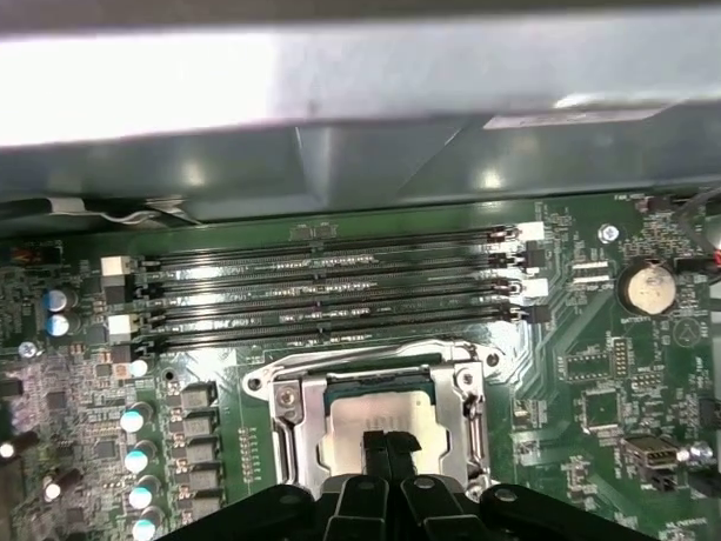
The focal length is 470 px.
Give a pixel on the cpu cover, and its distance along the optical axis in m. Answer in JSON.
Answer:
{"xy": [287, 423], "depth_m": 0.177}

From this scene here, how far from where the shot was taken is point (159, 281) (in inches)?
6.77

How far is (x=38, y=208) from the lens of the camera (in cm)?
12.5

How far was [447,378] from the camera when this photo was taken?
0.18 m

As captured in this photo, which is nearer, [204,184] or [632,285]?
[204,184]

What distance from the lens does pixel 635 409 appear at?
0.19 meters

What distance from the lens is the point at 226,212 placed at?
6.84 inches

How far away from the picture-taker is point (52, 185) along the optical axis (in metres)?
0.11

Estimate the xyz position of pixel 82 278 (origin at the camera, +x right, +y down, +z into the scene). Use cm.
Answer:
(-10.5, 0.3, 17.4)

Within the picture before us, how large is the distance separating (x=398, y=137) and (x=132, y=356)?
0.13 metres

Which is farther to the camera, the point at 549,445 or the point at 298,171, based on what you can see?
the point at 549,445

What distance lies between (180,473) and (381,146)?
0.510ft

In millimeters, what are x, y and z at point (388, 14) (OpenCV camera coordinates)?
(2, -17, 32)

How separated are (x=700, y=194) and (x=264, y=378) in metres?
0.19

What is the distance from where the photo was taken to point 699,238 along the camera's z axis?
0.19m

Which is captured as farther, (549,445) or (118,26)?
(549,445)

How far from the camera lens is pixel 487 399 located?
18.7cm

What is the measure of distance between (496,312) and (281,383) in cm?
8.8
